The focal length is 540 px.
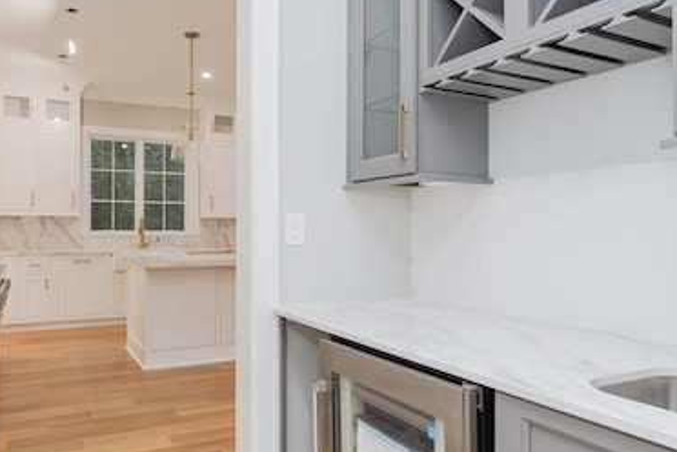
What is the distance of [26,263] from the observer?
225 inches

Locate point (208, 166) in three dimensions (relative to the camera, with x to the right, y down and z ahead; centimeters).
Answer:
(-176, -79, 712)

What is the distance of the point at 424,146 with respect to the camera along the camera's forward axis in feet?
6.24

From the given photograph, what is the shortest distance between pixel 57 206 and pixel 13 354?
6.53 feet

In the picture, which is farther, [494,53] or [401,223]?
[401,223]

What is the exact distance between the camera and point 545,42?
4.76ft

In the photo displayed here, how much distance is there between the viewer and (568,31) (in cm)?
139

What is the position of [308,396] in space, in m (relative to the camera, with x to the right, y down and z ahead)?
(-0.13, 0.67, 2.13)

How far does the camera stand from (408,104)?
6.31ft

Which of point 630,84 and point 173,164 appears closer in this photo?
point 630,84

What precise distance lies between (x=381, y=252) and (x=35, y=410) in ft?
8.31

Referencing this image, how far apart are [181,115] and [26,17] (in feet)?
10.3

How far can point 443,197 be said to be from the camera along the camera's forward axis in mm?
2241

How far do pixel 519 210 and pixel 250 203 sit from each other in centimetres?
95

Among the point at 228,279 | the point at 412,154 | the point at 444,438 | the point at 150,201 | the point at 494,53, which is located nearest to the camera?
the point at 444,438

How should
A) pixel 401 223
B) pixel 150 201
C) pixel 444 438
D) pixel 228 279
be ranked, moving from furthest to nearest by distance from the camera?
pixel 150 201
pixel 228 279
pixel 401 223
pixel 444 438

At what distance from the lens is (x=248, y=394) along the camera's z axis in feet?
6.74

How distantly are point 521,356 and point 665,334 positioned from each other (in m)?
0.47

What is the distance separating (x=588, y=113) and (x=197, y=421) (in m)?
2.62

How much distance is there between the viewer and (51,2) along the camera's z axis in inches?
163

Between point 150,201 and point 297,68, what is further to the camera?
point 150,201

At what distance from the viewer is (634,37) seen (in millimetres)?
1400

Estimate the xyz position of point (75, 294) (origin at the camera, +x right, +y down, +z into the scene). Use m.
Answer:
(-3.06, 0.79, 5.99)
